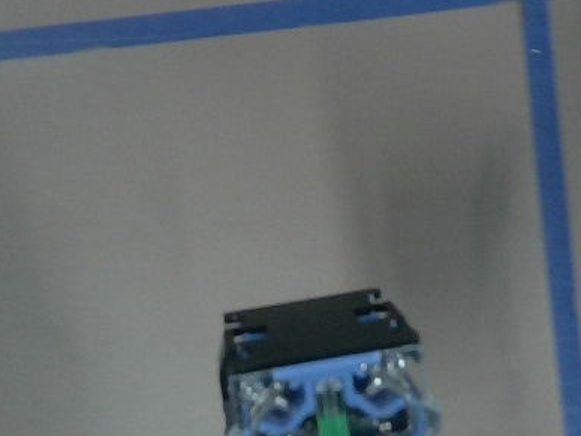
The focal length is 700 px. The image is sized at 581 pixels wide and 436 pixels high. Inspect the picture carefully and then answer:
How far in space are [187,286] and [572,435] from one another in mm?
148

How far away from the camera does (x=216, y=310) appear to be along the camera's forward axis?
0.242 meters

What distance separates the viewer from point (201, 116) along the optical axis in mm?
242

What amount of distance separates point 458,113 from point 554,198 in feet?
0.149

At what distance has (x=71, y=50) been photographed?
0.789ft

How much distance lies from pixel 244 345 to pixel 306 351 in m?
0.012

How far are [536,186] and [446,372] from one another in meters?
0.073

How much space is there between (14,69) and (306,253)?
11.8 centimetres

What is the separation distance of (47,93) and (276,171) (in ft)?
0.271

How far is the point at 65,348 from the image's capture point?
0.786 feet

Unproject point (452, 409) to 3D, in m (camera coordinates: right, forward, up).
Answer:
(0.058, 0.246, -0.069)

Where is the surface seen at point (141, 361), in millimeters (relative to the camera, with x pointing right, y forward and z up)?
(-52, 241, -50)

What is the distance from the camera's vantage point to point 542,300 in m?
0.247

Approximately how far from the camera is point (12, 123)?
240 millimetres

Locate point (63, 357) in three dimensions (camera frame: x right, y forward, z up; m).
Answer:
(-0.079, 0.240, -0.049)

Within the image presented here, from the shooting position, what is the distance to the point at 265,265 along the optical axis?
0.243 meters

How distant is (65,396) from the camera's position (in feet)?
0.786

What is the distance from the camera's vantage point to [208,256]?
0.794 feet
